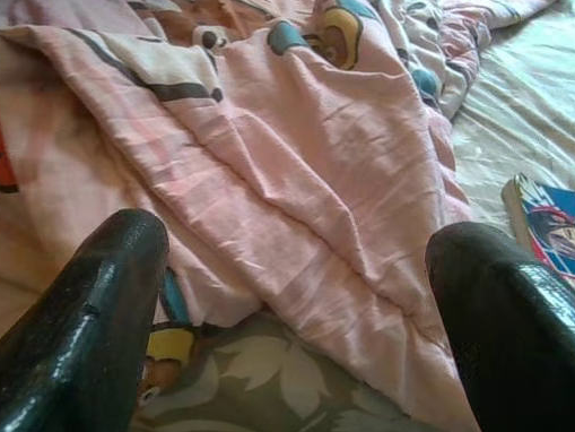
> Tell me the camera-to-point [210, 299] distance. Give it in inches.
10.0 inches
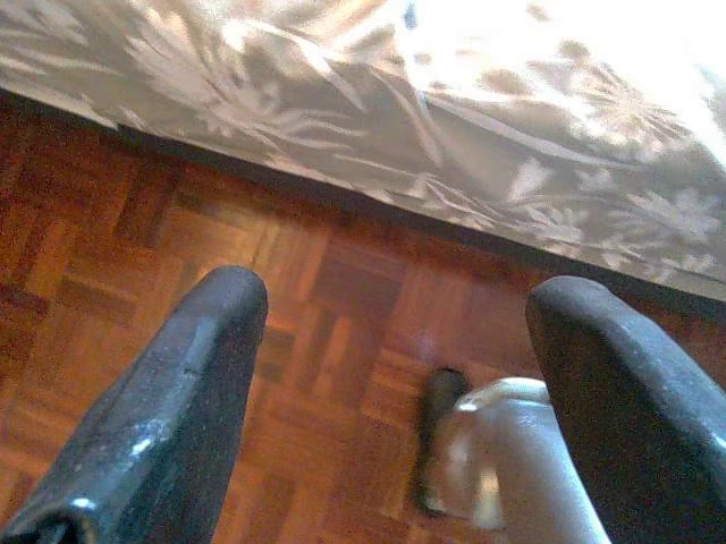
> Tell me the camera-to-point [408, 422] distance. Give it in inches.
26.4 inches
